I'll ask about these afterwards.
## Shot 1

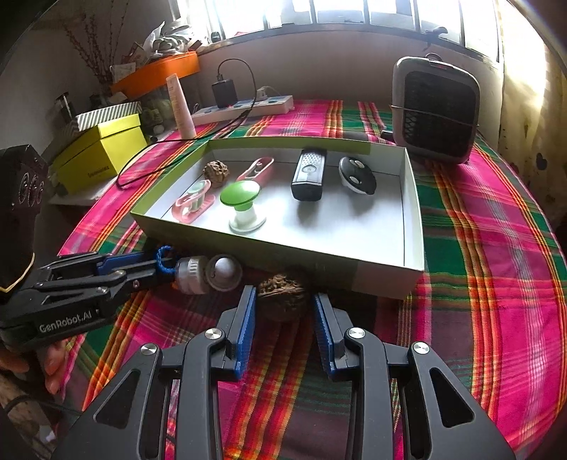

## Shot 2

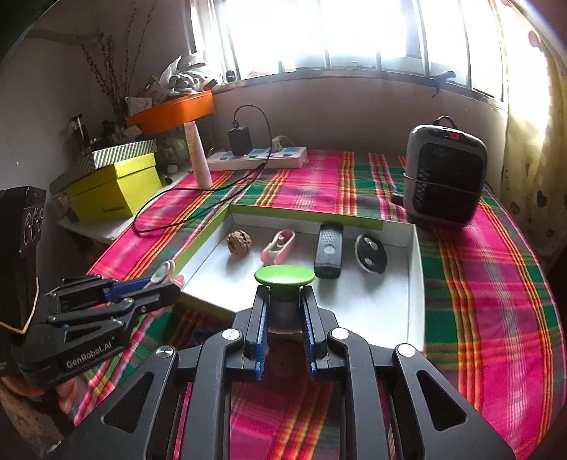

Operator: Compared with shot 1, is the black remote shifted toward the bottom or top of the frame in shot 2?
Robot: bottom
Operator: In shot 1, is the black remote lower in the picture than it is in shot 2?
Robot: no
